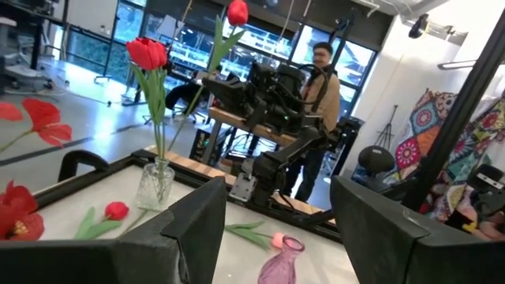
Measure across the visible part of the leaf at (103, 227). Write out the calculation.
Real size ≈ 5.9 cm
Edge pixels: (83, 237), (116, 221)
Apparent size = sqrt((116 - 83)^2 + (237 - 221)^2) = 37 px
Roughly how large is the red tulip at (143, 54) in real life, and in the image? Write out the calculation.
Real size ≈ 5.8 cm
Edge pixels: (131, 59), (164, 48)
Apparent size = sqrt((164 - 131)^2 + (59 - 48)^2) = 35 px
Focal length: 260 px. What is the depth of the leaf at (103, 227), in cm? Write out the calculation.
Distance from the camera = focal length * real size / apparent size = 260 * 5.9 / 37 = 41.5 cm
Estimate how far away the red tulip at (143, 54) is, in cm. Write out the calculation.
Distance from the camera = focal length * real size / apparent size = 260 * 5.8 / 35 = 43.1 cm
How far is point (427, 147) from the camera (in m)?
2.828
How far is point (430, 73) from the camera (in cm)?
419.6
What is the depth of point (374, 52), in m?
4.330
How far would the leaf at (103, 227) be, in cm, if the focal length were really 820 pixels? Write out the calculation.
Distance from the camera = focal length * real size / apparent size = 820 * 5.9 / 37 = 130.8 cm
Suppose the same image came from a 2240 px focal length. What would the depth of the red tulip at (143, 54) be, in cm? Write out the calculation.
Distance from the camera = focal length * real size / apparent size = 2240 * 5.8 / 35 = 371.2 cm
